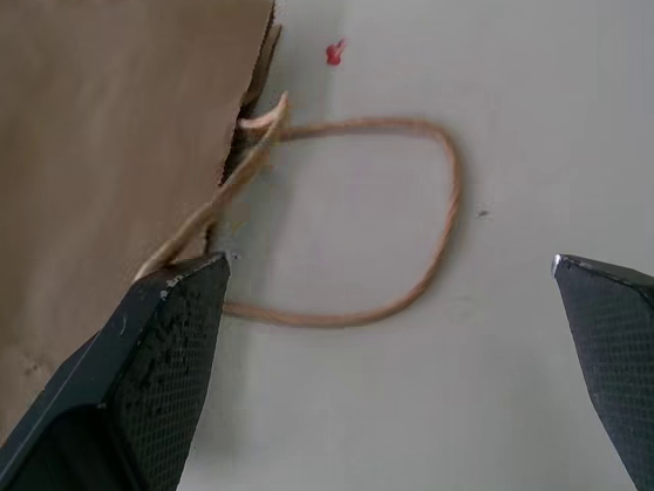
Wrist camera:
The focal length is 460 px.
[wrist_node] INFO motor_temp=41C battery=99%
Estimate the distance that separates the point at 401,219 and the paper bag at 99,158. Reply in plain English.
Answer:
Roughly 121 millimeters in a straight line.
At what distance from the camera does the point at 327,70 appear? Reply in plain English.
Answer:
Its depth is about 193 millimeters.
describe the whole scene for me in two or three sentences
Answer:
A brown paper item with a jagged edge lies at the upper left on a pale grey surface, with a tan twisted cord looping out from it. Two dark gripper fingers with textured pads come in from the lower left and the right. There's also a small red mark on the surface near the top.
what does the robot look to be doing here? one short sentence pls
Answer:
It looks like the gripper is lining up to grab a looped cord handle on a brown paper item.
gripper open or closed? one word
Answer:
Open
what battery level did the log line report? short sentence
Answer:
The log line reported a battery level of 99%.
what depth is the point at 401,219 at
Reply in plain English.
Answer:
The point at 401,219 sits about 154 millimeters away.
